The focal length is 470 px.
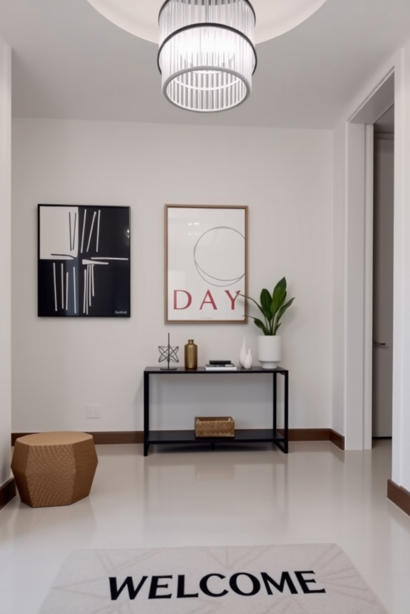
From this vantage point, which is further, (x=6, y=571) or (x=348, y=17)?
(x=348, y=17)

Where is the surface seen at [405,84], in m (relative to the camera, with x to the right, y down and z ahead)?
(1.14, -1.27, 2.74)

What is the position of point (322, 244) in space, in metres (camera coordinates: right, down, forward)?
(1.03, -0.54, 4.16)

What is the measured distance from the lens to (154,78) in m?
3.24

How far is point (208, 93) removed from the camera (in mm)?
2566

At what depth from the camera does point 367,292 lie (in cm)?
383

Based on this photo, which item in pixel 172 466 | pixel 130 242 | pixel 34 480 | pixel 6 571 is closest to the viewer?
pixel 6 571

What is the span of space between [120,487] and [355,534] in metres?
1.43

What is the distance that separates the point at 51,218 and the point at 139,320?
111 cm

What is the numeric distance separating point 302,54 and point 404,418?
226cm

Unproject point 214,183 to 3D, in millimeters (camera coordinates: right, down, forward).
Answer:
(81, -1051, 4086)

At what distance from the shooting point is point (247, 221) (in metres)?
4.08

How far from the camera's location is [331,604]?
1625 millimetres

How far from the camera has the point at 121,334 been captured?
3.96 metres

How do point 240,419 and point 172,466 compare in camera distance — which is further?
point 240,419

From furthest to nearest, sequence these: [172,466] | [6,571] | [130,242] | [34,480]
[130,242] → [172,466] → [34,480] → [6,571]

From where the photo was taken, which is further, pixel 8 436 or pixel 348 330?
pixel 348 330

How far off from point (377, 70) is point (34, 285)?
2.98 m

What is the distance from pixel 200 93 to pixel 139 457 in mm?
2554

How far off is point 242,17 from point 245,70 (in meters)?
0.26

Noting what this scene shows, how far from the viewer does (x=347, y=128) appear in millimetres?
3816

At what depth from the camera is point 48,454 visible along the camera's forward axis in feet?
8.34

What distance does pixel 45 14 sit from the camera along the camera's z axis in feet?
8.51
